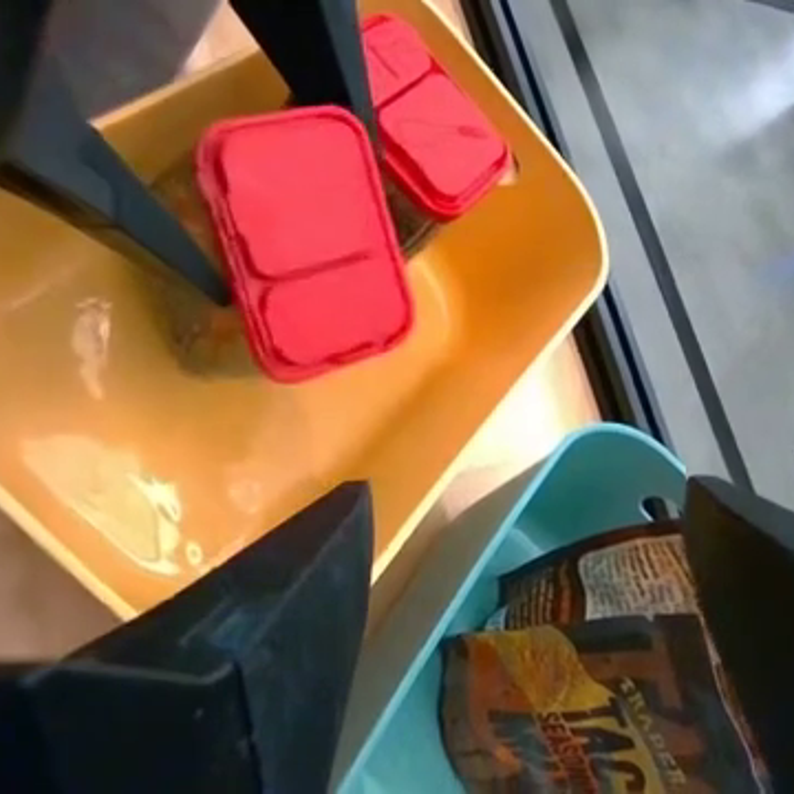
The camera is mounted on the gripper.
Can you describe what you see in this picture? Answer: Two red-lidded containers sit in or over a glossy yellow-orange bin, next to a light blue bin holding dark seasoning packets, with black gripper fingers reaching in from the edges.
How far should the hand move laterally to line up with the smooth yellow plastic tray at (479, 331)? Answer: left by 2 mm
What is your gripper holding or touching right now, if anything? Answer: A pair of black fingers appears to be holding a small container with a red lid.
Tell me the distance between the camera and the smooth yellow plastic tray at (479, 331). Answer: 303 mm
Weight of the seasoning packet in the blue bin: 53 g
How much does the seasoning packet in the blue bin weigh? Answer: 53 g
